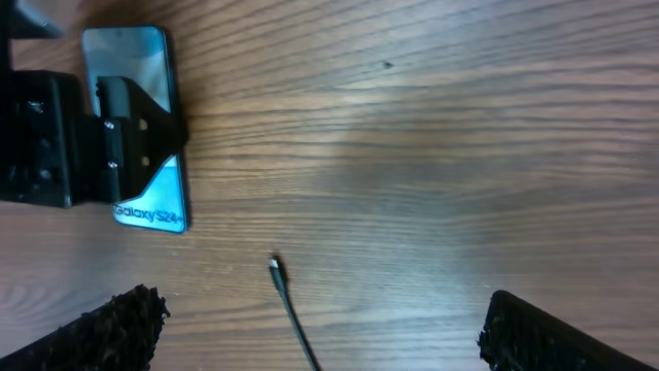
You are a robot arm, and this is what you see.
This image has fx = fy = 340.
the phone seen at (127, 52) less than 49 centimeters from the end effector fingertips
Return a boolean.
True
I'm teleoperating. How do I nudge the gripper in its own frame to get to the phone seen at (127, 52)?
Left by 14.6 centimeters, up by 5.8 centimeters and forward by 18.5 centimeters
